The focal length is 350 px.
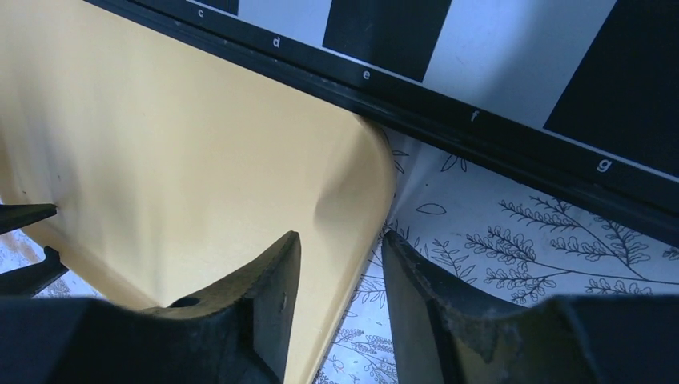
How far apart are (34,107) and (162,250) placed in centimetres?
13.6

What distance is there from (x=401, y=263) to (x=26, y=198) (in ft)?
1.159

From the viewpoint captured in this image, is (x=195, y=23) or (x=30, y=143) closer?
(x=195, y=23)

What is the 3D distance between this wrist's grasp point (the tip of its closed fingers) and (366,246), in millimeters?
13

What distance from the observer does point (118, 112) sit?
20.0 cm

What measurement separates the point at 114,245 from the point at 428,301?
26.6 cm

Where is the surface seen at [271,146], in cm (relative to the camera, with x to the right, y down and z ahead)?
(-3.3, -2.3, 15.9)

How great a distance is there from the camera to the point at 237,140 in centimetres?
16.7

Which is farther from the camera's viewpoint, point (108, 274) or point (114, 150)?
point (108, 274)

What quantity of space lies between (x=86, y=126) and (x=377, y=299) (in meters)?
0.211

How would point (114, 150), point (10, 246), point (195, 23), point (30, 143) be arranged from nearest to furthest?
point (195, 23)
point (114, 150)
point (30, 143)
point (10, 246)

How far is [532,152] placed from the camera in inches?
3.88

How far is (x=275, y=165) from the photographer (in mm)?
162

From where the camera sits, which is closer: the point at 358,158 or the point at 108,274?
the point at 358,158

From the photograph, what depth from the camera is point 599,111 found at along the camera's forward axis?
0.088m

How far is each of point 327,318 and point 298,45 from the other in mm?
134

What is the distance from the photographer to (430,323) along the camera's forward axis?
70 millimetres

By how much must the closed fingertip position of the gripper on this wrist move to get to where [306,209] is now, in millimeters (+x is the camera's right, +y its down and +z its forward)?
(-16, -12, 14)

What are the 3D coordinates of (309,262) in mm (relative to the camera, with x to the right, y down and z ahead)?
(-17, 34, 175)

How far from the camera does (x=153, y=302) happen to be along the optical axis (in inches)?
10.38

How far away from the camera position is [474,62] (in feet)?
0.315

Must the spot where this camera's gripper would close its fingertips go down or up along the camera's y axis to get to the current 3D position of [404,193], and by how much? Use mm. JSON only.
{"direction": "up", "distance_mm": 19}

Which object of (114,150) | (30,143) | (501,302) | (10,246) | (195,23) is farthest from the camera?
(10,246)

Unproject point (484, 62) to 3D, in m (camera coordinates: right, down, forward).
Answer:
(0.039, -0.037, 0.095)

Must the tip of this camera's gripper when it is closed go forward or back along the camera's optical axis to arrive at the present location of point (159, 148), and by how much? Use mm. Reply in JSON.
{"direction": "forward", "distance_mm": 46}

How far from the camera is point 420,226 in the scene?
143 mm

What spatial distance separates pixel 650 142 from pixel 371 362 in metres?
0.155
